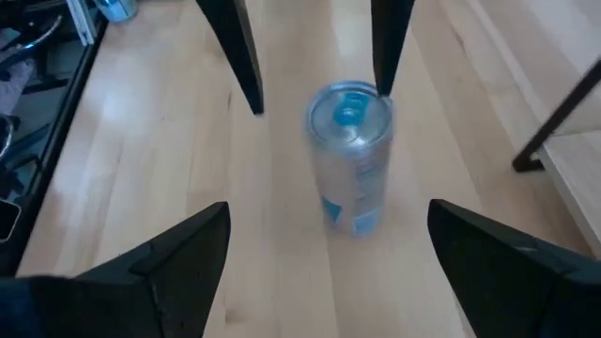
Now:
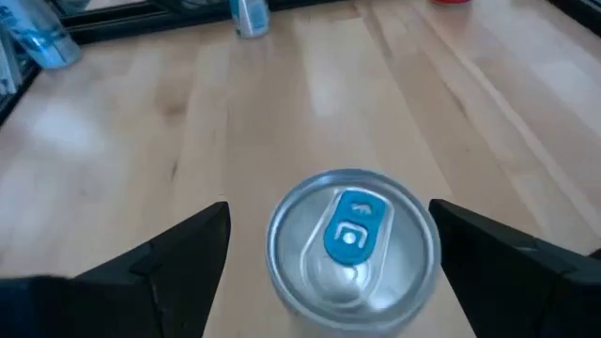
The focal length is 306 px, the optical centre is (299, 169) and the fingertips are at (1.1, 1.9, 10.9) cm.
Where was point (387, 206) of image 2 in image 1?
[370, 98]
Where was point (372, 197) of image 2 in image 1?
[362, 95]
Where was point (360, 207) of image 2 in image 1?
[355, 100]
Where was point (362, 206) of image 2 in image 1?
[356, 99]
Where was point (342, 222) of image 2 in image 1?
[345, 108]
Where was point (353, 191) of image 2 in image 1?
[352, 93]
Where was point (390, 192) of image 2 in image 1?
[372, 93]
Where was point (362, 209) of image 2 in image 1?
[356, 101]
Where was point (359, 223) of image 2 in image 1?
[354, 107]
